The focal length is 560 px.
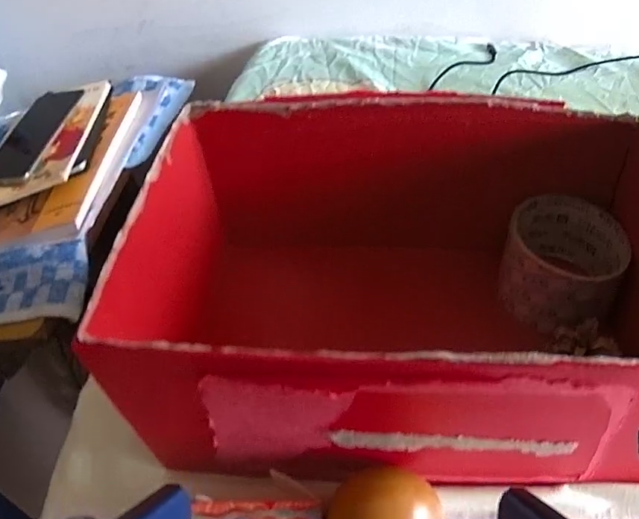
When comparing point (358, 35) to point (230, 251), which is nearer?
point (230, 251)

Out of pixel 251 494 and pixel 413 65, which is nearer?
pixel 251 494

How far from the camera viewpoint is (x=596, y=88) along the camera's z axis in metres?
0.564

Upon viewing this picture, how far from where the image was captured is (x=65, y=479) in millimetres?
306

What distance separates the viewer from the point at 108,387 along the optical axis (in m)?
0.237

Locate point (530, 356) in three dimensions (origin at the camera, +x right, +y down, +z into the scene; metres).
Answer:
(0.078, 0.034, 0.191)

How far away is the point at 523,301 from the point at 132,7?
25.09 inches

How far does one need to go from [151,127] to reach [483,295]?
43.1 cm

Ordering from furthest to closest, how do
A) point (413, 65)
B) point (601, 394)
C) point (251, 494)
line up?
point (413, 65), point (251, 494), point (601, 394)

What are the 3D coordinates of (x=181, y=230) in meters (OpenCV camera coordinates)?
(-0.084, -0.019, 0.333)

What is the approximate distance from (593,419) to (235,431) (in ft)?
0.544

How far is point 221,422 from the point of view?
24.3 cm

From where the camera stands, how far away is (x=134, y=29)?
699 millimetres

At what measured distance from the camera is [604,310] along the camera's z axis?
31.6 centimetres

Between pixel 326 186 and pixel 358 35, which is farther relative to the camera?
pixel 358 35

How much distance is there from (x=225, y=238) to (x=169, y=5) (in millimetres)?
441

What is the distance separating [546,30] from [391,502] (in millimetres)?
620

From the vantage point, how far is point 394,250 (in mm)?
402

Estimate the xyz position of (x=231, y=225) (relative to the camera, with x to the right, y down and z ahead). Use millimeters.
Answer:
(-64, -26, 405)

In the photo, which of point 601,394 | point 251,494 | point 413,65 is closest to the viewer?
point 601,394

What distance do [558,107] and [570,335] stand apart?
142 mm

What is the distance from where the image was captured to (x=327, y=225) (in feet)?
1.300

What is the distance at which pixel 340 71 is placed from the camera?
2.025 feet
